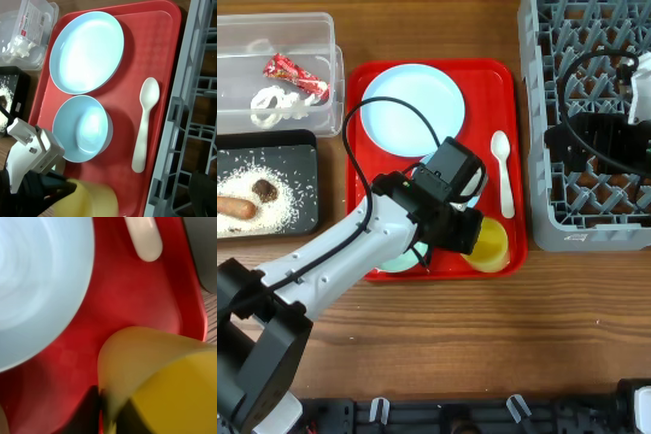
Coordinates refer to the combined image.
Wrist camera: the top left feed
[request] Relative to my fingertips, how far to the side is the pale blue bowl at (83, 130)? (in mm) Just the number. Count right as positive.
[reply] -28
[request] Would the gripper still be short of the pale blue bowl at (83, 130) after advancing 610 millimeters in the direction it points? Reply YES or NO.
[reply] NO.
